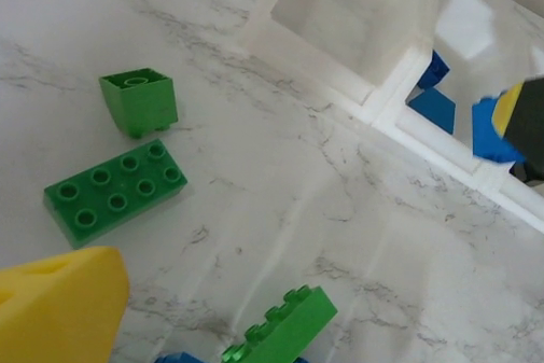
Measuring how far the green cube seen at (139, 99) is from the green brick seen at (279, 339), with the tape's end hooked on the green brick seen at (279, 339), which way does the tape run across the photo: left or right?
left
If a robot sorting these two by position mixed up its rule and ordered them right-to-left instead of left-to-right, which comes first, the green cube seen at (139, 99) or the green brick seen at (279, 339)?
the green brick
